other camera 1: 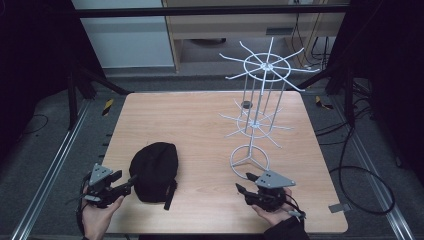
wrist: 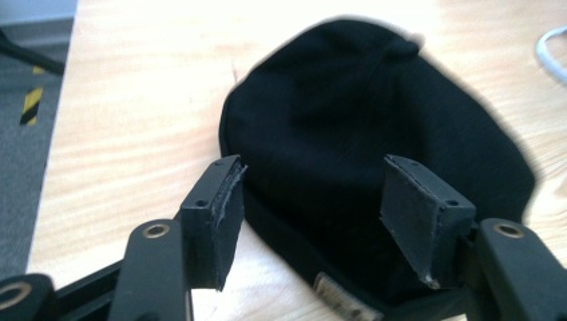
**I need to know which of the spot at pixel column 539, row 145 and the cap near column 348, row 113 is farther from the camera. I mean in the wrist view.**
The spot at pixel column 539, row 145

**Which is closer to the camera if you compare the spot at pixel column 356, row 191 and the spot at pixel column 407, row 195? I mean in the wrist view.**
The spot at pixel column 407, row 195

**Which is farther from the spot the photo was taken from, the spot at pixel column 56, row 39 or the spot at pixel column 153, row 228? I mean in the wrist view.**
The spot at pixel column 56, row 39

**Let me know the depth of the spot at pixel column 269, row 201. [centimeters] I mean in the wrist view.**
17.9 cm

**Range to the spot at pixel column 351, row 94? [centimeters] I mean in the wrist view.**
18.6 cm

